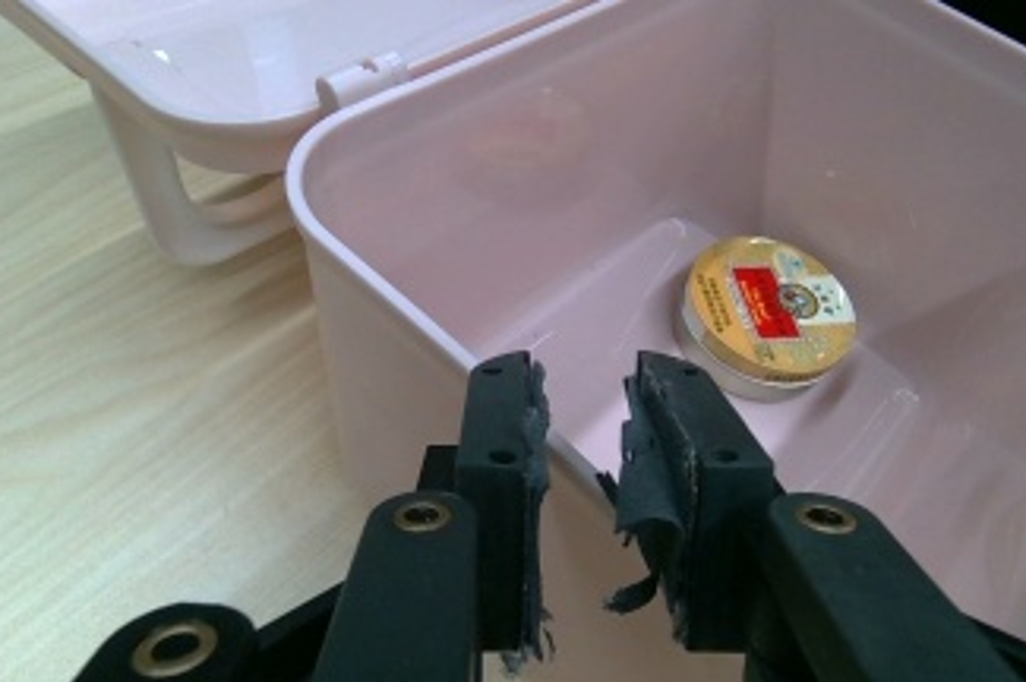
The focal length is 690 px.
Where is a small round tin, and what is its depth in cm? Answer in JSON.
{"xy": [765, 320], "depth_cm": 26.7}
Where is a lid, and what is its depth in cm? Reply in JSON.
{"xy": [222, 61], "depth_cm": 20.9}
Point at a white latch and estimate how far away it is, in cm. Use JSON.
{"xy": [380, 71], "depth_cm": 14.9}
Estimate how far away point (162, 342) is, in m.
0.252
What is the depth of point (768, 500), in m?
0.077
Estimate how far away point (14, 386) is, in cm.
23.3
